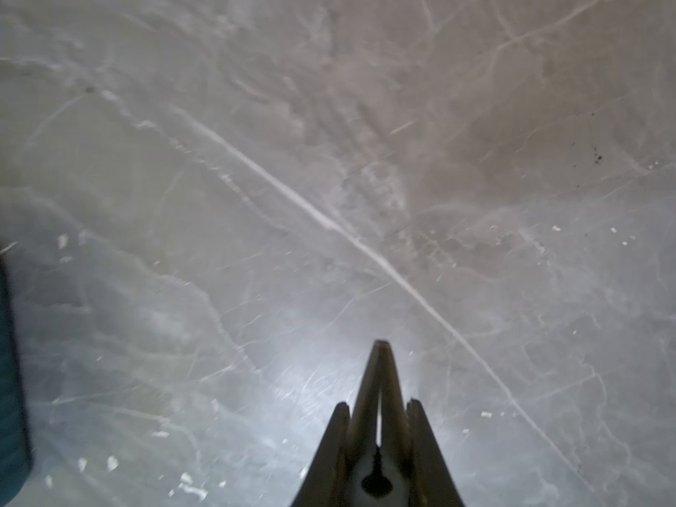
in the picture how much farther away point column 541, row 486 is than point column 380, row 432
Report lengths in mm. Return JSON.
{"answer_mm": 92}
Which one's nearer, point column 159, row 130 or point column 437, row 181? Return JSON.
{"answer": "point column 437, row 181"}
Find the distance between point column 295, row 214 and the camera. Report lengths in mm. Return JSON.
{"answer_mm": 182}
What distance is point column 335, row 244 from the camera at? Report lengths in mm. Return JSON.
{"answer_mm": 179}
